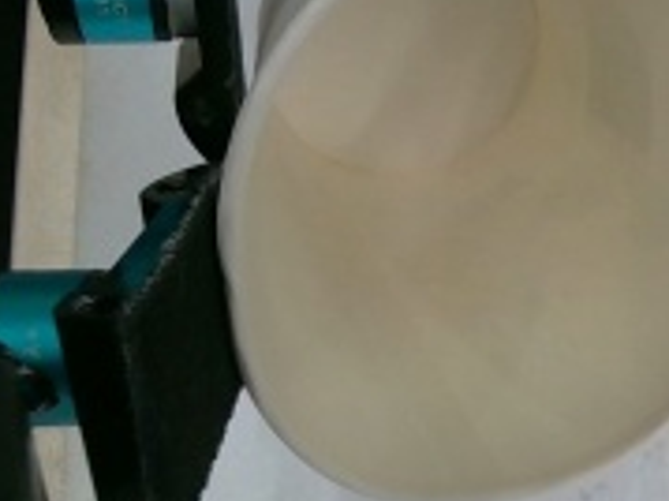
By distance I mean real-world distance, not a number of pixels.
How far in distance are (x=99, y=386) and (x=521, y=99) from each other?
0.102m

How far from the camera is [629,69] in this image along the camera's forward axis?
11.5 cm

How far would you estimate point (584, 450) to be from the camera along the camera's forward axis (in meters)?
0.103

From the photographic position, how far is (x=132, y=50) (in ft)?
0.702

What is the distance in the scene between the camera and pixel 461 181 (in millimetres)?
153

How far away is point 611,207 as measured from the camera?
0.409ft

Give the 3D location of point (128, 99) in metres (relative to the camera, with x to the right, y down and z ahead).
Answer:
(-0.050, -0.038, 0.211)

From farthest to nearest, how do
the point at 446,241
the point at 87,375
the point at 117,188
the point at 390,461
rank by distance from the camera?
the point at 117,188 > the point at 446,241 > the point at 390,461 > the point at 87,375

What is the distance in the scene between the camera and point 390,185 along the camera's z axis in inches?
6.15

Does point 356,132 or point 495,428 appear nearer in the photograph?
point 495,428

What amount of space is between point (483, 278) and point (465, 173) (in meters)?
0.029

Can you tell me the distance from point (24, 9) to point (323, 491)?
23.4 cm

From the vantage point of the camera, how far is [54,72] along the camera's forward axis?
0.211 meters

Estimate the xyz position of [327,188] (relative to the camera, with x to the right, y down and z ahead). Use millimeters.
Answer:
(-1, -11, 149)

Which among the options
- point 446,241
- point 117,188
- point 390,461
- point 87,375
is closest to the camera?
point 87,375

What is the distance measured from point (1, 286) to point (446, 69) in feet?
0.292

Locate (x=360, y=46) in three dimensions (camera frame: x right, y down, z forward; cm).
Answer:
(0.5, -3.6, 14.5)

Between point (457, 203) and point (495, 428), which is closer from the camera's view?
point (495, 428)

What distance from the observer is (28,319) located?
8.4 cm

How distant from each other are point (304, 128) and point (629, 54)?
6.7 cm

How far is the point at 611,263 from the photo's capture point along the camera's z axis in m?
0.122

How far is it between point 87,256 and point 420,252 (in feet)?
0.311
